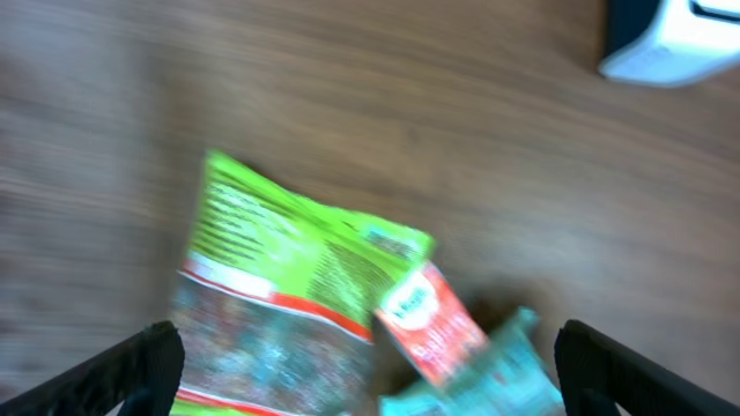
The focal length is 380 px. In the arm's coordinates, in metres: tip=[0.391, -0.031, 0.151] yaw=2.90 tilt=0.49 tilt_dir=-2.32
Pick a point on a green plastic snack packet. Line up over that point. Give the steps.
Green plastic snack packet: pixel (294, 265)
Spot straight below the gripper: (314, 261)
Error right in the picture ≈ -0.011 m
Error up in the picture ≈ -0.003 m
Picture right, in the arm's axes = (cos(yaw), sin(yaw)) = (cos(2.90), sin(2.90)) = (-0.971, 0.239)
Picture up, in the arm's axes = (-sin(yaw), cos(yaw)) = (-0.239, -0.971)
Move = error right × picture right + error up × picture up = -0.011 × (-0.971, 0.239) + (-0.003) × (-0.239, -0.971) = (0.011, 0.000) m
Target = tip + move = (0.391, -0.031) + (0.011, 0.000) = (0.402, -0.031) m
Length of the move = √(0.011² + 0.000²) = 0.011 m
Lined up already (within 0.02 m)? 0.011 < 0.02, so yes
